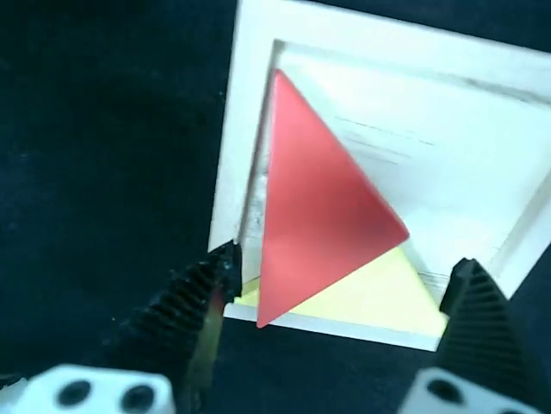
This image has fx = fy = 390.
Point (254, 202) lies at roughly 15.4 cm from the camera.
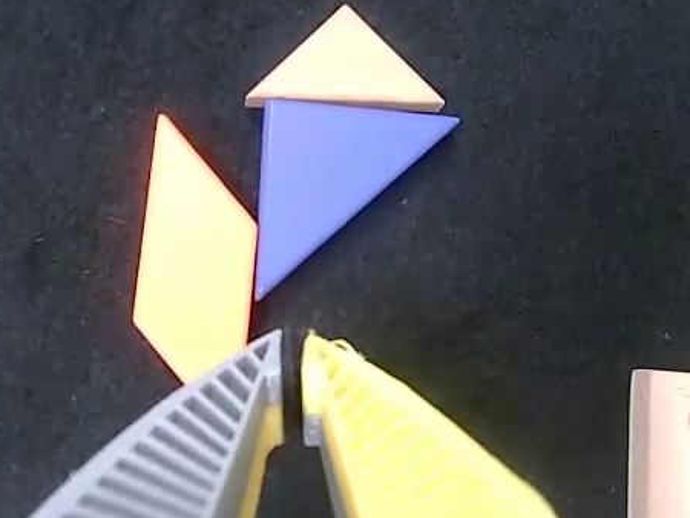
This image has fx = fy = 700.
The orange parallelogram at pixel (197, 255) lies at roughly 15.8 cm from the camera.
